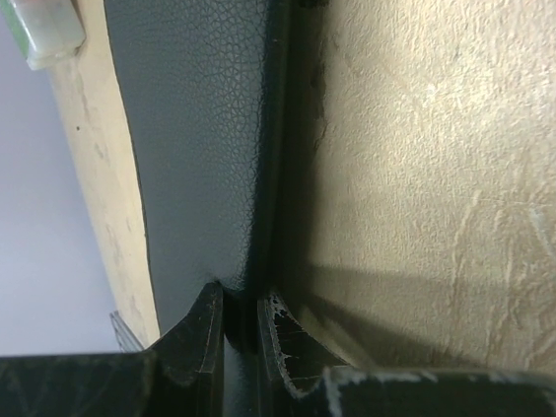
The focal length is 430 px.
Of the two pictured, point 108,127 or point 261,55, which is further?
point 108,127

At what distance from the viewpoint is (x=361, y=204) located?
11.3 centimetres

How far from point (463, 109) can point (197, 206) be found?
9.1 cm

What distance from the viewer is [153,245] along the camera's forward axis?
194mm

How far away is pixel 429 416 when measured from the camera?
0.100 feet

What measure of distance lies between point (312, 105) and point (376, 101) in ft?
0.08

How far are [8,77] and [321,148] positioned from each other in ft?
2.38

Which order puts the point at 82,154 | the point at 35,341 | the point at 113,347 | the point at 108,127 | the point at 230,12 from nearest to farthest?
1. the point at 230,12
2. the point at 108,127
3. the point at 82,154
4. the point at 35,341
5. the point at 113,347

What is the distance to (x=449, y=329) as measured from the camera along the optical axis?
99 mm

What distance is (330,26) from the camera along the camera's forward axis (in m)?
0.10

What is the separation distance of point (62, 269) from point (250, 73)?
711mm

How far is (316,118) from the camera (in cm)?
12.0

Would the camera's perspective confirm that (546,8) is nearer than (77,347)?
Yes

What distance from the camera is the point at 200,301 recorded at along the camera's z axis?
11.7cm

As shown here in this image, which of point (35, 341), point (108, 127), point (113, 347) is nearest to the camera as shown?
point (108, 127)

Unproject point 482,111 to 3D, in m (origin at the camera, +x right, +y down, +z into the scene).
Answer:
(0.036, -0.017, 0.079)

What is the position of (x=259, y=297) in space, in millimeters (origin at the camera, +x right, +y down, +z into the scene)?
(-6, 29, 138)

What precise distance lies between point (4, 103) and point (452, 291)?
76.0cm

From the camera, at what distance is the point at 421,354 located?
10.9cm

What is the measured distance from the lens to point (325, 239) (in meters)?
0.13

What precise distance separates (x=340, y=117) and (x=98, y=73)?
29.7cm

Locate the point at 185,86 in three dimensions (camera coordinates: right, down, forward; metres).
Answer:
(-0.029, -0.038, 0.133)
